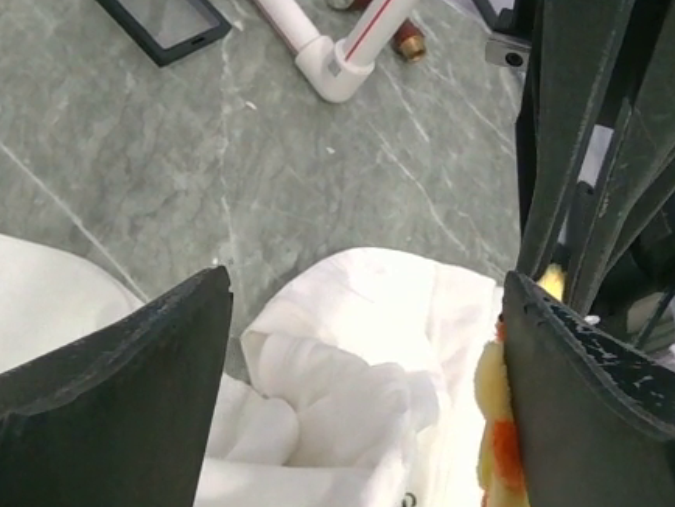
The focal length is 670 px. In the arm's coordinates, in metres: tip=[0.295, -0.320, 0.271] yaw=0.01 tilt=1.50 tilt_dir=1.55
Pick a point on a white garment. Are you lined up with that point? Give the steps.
White garment: pixel (342, 445)
Where the gripper would land if it went straight down: (141, 496)
Gap right in the image: about 0.072 m
Gap up in the image: about 0.016 m
Image right, in the arm's axes = (cos(yaw), sin(yaw)) = (cos(0.01), sin(0.01)) = (1.000, 0.010)
Image up, in the arm's axes = (-sin(yaw), cos(yaw)) = (-0.010, 1.000)
Move = gap right * image right + gap up * image up = 0.072 * (1.000, 0.010) + 0.016 * (-0.010, 1.000) = (0.072, 0.017) m
Goal = tip + move = (0.295, -0.320) + (0.072, 0.017) = (0.367, -0.303) m
Length of the move = sqrt(0.072^2 + 0.017^2) = 0.074 m
Lined up (within 0.02 m)? 0.074 >= 0.02, so no
